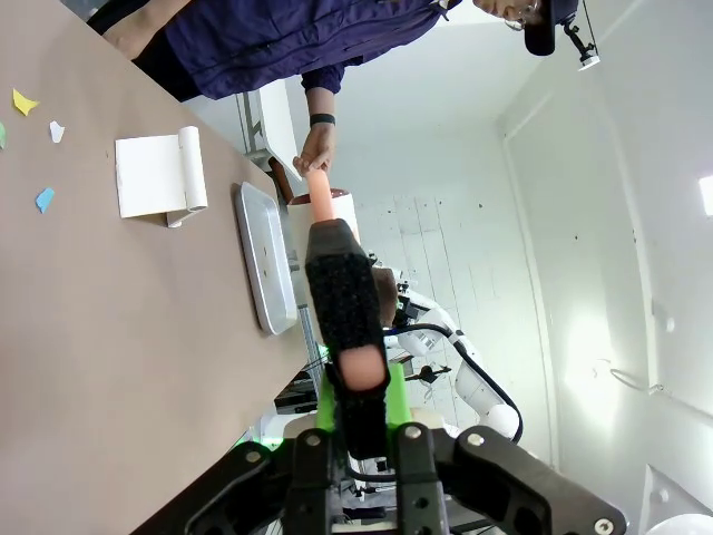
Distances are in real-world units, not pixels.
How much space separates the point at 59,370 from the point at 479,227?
407.9 centimetres

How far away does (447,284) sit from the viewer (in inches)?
159.19

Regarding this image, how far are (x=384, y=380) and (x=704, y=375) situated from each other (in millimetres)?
2384

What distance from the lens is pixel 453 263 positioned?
403.9cm

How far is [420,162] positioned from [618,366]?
108.62 inches

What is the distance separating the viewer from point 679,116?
145.9cm

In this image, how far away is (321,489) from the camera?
0.09m

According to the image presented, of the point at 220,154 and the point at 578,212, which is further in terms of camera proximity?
the point at 578,212

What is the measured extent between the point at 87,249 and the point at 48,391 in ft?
0.52

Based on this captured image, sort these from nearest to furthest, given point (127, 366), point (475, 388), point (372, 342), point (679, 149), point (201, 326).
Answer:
point (372, 342), point (127, 366), point (201, 326), point (475, 388), point (679, 149)

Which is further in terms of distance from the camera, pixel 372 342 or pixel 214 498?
pixel 372 342

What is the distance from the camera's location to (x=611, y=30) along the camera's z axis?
5.627 feet

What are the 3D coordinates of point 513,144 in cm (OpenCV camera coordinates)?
(152.4, -147.1, 376.0)

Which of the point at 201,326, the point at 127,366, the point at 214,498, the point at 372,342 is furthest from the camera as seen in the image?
the point at 201,326

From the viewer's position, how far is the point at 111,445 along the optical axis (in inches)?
12.78

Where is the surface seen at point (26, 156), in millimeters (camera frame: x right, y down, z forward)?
(-308, -119, 258)

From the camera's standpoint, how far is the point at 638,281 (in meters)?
2.17

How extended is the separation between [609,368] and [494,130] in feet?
8.92

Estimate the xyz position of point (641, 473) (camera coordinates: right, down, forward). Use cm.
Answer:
(201.2, 134.6, 221.5)

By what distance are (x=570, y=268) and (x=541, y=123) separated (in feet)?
4.17

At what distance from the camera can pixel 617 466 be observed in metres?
2.57

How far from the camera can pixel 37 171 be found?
27.4cm
